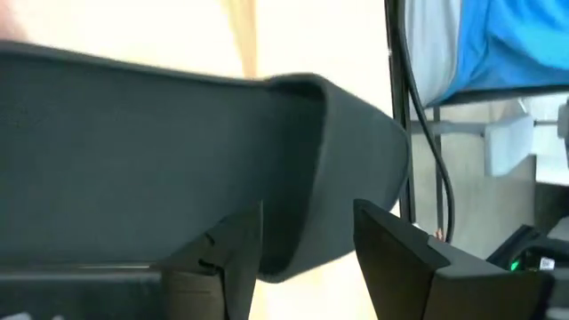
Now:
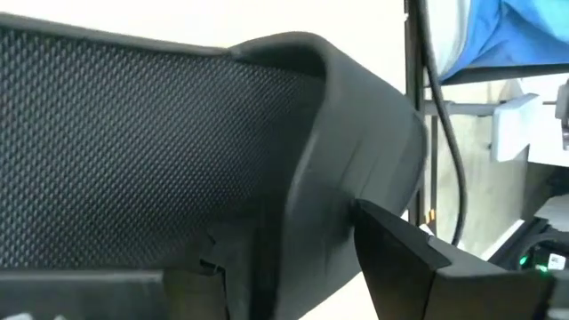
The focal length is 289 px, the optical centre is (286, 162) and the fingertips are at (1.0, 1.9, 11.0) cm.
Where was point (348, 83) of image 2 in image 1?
[342, 109]
